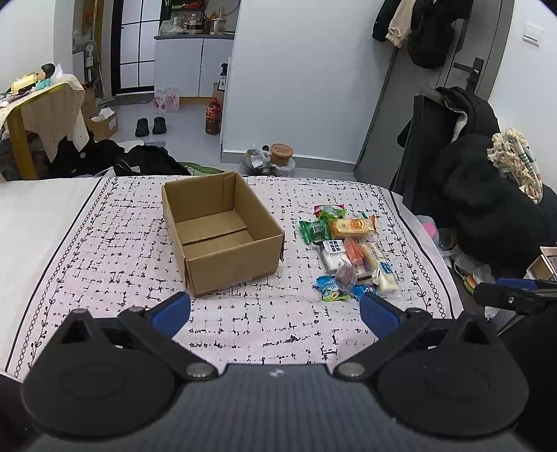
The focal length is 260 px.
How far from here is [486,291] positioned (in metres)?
0.15

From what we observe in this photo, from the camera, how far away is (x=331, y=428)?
0.04 metres

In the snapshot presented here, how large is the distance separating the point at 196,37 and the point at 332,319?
2629 millimetres

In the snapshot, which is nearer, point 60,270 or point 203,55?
point 60,270

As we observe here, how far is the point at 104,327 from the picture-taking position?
0.07 m

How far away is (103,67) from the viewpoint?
83.00 inches

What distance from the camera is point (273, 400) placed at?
49 mm

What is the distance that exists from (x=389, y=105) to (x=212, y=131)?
1263 mm

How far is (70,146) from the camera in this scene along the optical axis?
40.31 inches

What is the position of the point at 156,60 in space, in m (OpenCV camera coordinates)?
(-1.184, -1.700, 1.949)

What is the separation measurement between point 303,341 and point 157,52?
2.74 m

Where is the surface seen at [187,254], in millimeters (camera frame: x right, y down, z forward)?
(-162, 40, 453)

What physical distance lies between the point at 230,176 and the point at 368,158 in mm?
1352

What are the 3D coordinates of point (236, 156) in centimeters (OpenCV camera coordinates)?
(-25.0, -47.6, 158.2)

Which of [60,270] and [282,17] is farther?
[282,17]

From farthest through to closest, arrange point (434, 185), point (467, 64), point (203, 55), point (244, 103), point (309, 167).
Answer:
point (203, 55) > point (309, 167) > point (244, 103) > point (467, 64) > point (434, 185)

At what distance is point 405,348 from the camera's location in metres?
0.07

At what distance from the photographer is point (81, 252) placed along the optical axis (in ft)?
1.34

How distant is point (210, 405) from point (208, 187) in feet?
1.61

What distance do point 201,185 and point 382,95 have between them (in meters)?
1.43

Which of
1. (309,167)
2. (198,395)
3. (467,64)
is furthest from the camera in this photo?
(309,167)

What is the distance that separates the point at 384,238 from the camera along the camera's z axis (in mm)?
561

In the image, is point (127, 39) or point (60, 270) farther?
point (127, 39)
